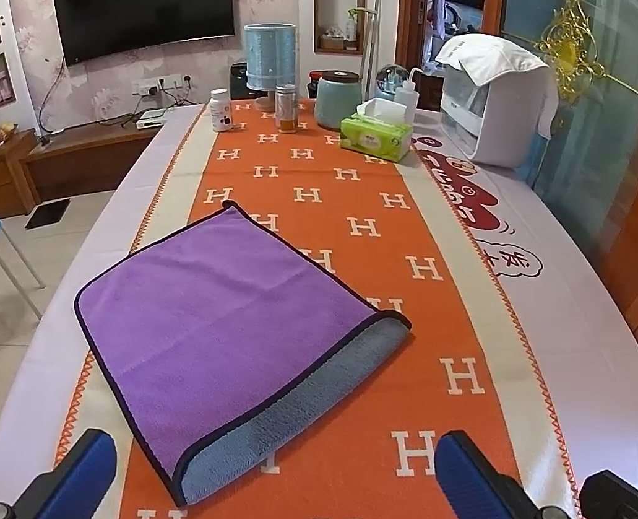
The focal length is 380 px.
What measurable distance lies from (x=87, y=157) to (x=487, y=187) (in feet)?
7.188

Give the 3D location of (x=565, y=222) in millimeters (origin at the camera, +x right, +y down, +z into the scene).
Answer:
(575, -110, 751)

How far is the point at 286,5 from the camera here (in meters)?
1.908

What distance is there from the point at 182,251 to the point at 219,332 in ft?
0.523

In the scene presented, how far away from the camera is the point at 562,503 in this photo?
26.5 centimetres

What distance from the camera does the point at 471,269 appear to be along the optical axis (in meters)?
0.525

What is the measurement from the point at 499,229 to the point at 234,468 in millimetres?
570

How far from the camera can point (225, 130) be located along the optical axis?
0.878 meters

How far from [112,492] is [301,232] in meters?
0.419

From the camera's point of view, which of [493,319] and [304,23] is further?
[304,23]

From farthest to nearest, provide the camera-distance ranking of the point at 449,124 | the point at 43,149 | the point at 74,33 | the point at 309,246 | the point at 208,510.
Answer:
the point at 43,149, the point at 74,33, the point at 449,124, the point at 309,246, the point at 208,510

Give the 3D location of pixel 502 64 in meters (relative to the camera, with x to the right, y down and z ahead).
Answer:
(0.385, -0.416, 0.648)

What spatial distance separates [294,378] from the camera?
350 mm

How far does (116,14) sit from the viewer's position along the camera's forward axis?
1710 millimetres

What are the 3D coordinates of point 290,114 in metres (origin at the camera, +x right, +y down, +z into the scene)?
(-0.058, -0.340, 0.847)

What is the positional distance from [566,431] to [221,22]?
236.7 centimetres

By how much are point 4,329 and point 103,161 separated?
46.48 inches

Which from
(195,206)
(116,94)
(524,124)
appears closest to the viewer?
(195,206)

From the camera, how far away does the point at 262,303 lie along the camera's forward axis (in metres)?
0.438

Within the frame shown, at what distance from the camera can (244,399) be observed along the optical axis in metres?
0.339

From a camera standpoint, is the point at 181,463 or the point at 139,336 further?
the point at 139,336

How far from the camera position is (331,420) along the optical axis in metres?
0.334

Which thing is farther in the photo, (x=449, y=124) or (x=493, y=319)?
(x=449, y=124)
